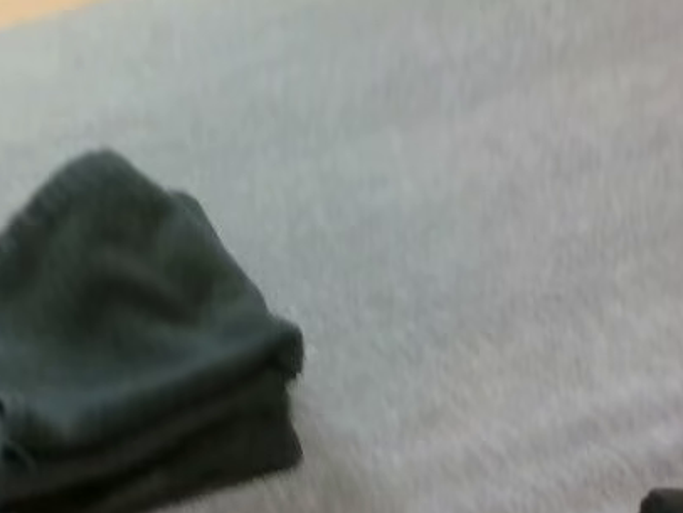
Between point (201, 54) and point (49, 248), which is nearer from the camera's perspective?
point (49, 248)

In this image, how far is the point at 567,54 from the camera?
0.655 m

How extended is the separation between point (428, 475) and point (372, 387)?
5.6cm

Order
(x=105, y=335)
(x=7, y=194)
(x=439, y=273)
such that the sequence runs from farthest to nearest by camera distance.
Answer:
1. (x=7, y=194)
2. (x=439, y=273)
3. (x=105, y=335)

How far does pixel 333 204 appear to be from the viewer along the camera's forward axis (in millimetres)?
581

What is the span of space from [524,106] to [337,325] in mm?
197

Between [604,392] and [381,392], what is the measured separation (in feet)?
0.334

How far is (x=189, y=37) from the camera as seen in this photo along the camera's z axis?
2.335 ft

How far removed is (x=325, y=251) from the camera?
55.6cm

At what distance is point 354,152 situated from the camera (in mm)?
612

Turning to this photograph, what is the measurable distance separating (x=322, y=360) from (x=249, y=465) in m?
0.073

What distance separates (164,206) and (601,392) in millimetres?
222

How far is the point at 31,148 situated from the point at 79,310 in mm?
215

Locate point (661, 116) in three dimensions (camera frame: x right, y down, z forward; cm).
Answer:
(18.2, -7.9, 60.6)

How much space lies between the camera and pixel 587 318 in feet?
1.659

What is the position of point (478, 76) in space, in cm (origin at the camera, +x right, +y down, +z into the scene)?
(8.4, -11.1, 64.9)

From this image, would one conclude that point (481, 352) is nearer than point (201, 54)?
Yes

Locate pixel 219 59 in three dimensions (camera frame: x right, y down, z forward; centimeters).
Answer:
(-8.1, -13.1, 69.0)

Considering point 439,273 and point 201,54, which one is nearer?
point 439,273

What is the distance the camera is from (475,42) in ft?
2.209

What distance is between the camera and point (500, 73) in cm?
64.9

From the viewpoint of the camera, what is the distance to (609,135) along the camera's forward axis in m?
0.600

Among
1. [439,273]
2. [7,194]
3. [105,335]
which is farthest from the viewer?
[7,194]
